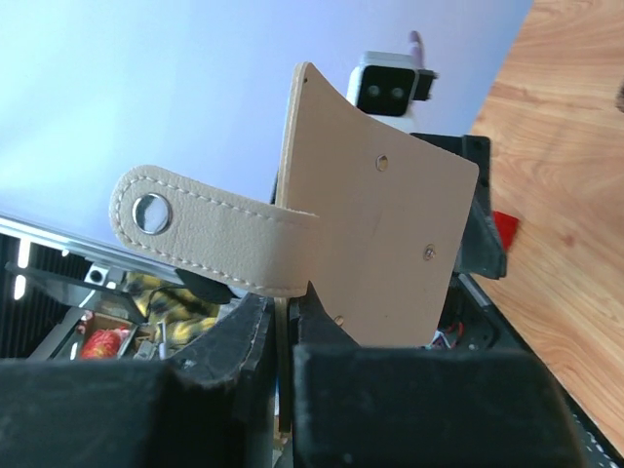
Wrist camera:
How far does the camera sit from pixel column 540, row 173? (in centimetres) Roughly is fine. 52 centimetres
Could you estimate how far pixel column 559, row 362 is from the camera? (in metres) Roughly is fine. 0.41 metres
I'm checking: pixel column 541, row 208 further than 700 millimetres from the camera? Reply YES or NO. NO
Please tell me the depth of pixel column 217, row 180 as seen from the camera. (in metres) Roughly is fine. 0.82 metres
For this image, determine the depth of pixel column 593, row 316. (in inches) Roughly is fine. 15 inches
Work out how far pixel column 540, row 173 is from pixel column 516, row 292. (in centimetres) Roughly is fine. 15 centimetres
